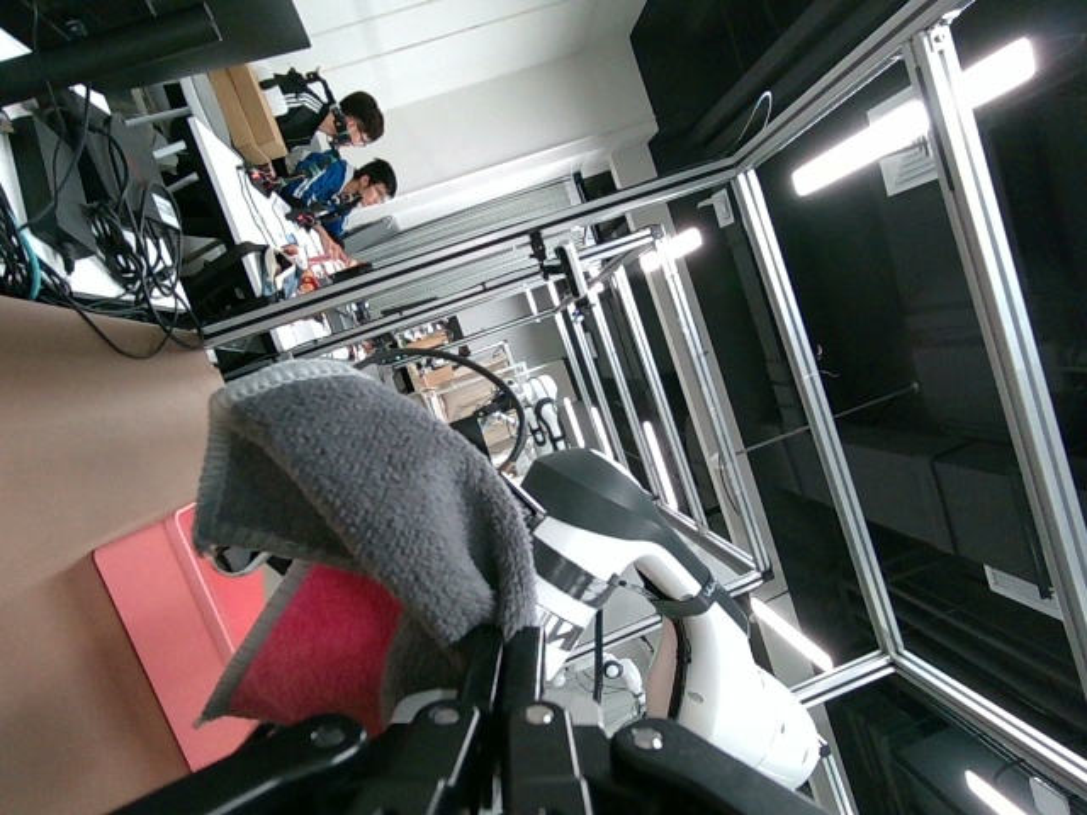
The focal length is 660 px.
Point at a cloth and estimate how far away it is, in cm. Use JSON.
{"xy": [330, 471], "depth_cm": 15.1}
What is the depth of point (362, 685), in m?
0.17
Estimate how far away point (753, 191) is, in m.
1.38
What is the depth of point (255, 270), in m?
2.04
